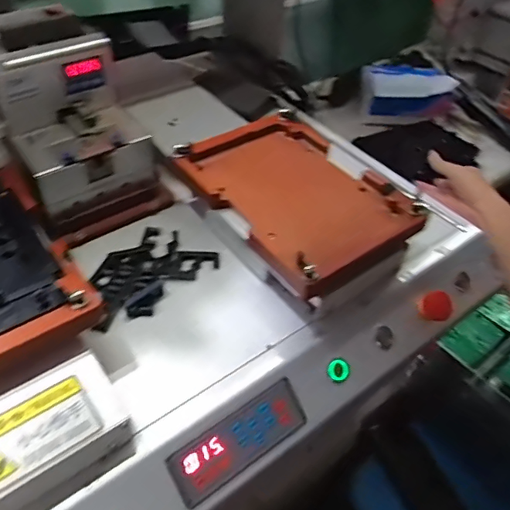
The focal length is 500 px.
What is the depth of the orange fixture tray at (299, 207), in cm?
50.8
